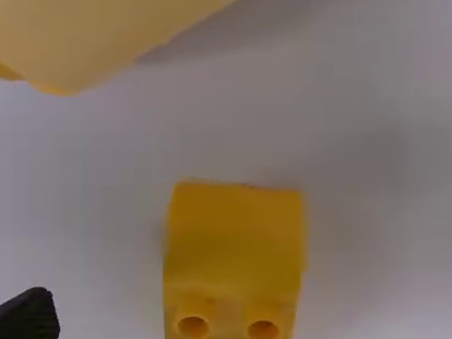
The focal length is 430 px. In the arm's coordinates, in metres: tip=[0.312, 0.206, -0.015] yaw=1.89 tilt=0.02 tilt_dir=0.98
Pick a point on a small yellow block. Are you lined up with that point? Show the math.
Small yellow block: pixel (233, 269)
Where the gripper would land: (260, 311)
Offset right in the picture ≈ -0.006 m
Offset up in the picture ≈ 0.010 m
Picture right, in the arm's axes = (cos(yaw), sin(yaw)) = (cos(1.89), sin(1.89)) = (-0.314, 0.949)
Picture up, in the arm's axes = (-sin(yaw), cos(yaw)) = (-0.949, -0.314)
Move = offset right × picture right + offset up × picture up = -0.006 × (-0.314, 0.949) + 0.010 × (-0.949, -0.314) = (-0.008, -0.009) m
Target = tip + move = (0.312, 0.206) + (-0.008, -0.009) = (0.304, 0.197) m
Distance to move = √((-0.008)² + (-0.009)²) = 0.012 m
Lined up (within 0.02 m)? 0.012 < 0.02, so yes
